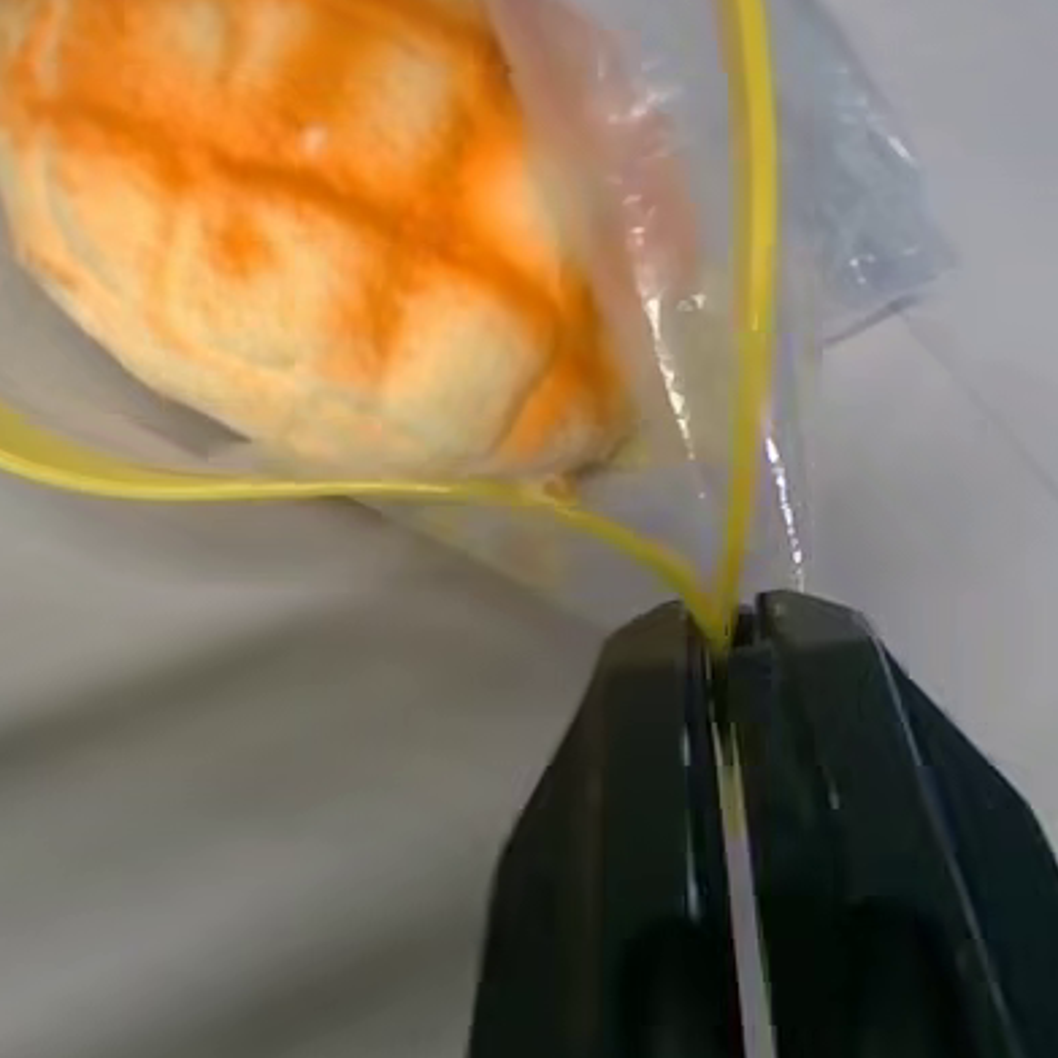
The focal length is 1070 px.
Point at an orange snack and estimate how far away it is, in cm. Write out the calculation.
Position in the image: (242, 115)
Opposite edges: (52, 292), (514, 101)
Apparent size = √((514 - 52)² + (292 - 101)²) = 500 px
True size ≈ 5.6 cm
Depth = focal length × true size / apparent size = 1070 × 5.6 / 500 = 12.0 cm
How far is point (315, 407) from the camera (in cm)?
11.7
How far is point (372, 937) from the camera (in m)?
0.112
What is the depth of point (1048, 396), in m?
0.222
